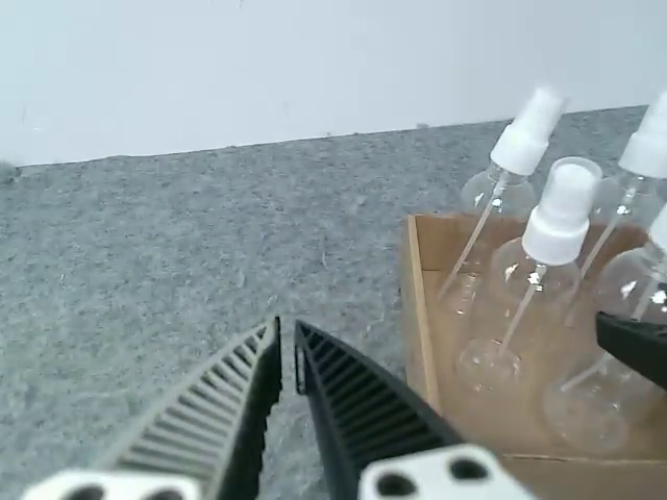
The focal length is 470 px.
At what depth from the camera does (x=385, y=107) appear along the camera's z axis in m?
0.548

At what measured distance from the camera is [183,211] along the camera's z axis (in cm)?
43.6

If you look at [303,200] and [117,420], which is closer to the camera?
[117,420]

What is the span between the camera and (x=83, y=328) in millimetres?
351

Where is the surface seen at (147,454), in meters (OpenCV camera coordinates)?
(-0.034, 0.036, 0.086)

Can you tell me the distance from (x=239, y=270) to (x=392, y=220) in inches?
5.84

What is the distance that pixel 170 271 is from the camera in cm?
38.6

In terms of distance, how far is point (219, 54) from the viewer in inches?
18.79

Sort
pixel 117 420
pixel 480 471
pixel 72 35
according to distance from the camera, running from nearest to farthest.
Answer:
pixel 480 471
pixel 117 420
pixel 72 35

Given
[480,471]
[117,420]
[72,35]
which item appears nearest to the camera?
[480,471]

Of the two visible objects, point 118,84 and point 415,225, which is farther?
point 118,84

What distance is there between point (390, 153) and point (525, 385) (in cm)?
28.7

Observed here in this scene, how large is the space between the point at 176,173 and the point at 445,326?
0.306 meters

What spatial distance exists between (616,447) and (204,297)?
291 mm

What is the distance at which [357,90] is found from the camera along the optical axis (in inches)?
20.86

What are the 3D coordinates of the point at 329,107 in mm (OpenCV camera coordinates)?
(-3, -168, 540)

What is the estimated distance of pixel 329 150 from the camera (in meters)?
0.513

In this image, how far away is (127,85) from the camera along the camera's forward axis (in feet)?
1.592

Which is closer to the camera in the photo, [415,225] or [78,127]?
[415,225]

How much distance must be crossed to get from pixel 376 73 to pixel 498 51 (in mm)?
134

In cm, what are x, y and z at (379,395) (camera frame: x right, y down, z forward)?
(1.0, 3.0, 10.0)

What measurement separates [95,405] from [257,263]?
15.5 centimetres

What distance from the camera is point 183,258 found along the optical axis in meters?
0.395
